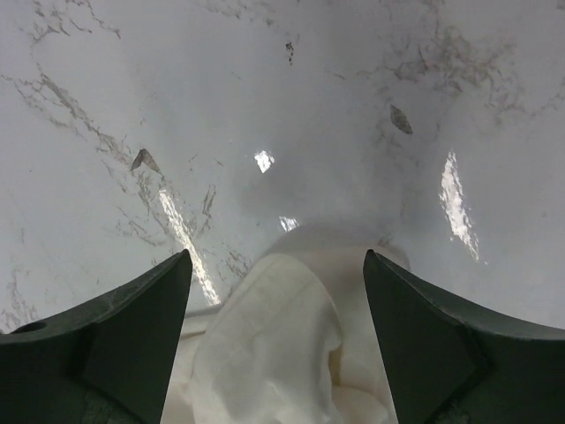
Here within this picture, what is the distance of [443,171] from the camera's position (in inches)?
5.85

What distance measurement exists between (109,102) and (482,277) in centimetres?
20.6

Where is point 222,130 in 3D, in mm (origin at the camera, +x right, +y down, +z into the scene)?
(-28, -40, 168)

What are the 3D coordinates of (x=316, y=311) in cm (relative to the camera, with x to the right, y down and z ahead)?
(1.7, 4.6, 16.0)

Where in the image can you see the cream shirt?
[282, 344]

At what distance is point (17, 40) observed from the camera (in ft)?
0.593

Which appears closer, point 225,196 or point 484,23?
point 484,23

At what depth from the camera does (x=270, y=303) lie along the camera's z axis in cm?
17.4

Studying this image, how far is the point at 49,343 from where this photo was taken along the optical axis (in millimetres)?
59

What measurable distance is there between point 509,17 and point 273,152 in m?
0.105

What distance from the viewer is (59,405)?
2.50 inches

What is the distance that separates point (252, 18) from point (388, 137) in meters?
0.078

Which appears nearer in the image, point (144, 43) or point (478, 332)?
point (478, 332)

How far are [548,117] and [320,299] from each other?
11.8 centimetres

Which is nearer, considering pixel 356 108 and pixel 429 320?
pixel 429 320

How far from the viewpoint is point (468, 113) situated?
0.453 ft

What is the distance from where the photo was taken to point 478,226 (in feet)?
0.502

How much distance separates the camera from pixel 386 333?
0.389 ft
